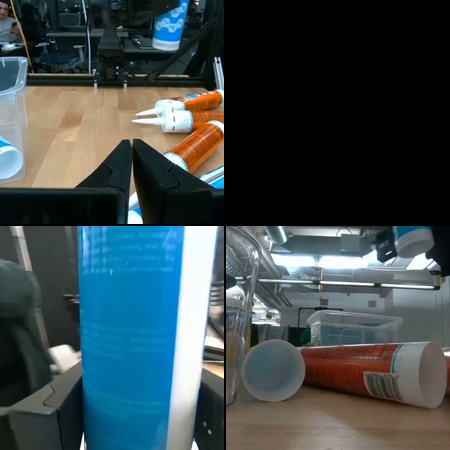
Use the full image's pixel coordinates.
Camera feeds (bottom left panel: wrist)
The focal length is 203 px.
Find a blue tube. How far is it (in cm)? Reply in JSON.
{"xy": [139, 332], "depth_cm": 6.4}
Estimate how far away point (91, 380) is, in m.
0.074
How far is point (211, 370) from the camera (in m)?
0.564
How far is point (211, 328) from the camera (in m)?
0.538
